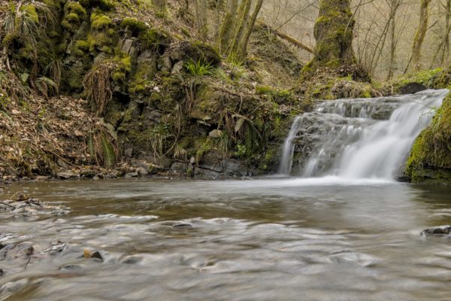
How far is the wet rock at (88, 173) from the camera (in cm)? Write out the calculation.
Endpoints: (80, 174), (95, 174)
True size ≈ 29.2 cm
Apparent size = 95 − 80 = 15 px
Focal length ≈ 360 px
Depth = focal length × true size ÷ apparent size = 360 × 29.2 ÷ 15 = 700.8 cm
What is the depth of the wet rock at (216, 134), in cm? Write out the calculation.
Endpoints: (208, 133), (222, 133)
True size ≈ 31.1 cm
Apparent size = 222 − 208 = 14 px
Depth = focal length × true size ÷ apparent size = 360 × 31.1 ÷ 14 = 799.7 cm
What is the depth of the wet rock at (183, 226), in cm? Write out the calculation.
Endpoints: (171, 225), (192, 225)
True size ≈ 15.6 cm
Apparent size = 192 − 171 = 21 px
Depth = focal length × true size ÷ apparent size = 360 × 15.6 ÷ 21 = 267.4 cm
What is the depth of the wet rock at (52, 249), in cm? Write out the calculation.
Endpoints: (42, 254), (66, 243)
True size ≈ 14.8 cm
Apparent size = √((66 − 42)² + (254 − 243)²) = 26 px
Depth = focal length × true size ÷ apparent size = 360 × 14.8 ÷ 26 = 204.9 cm
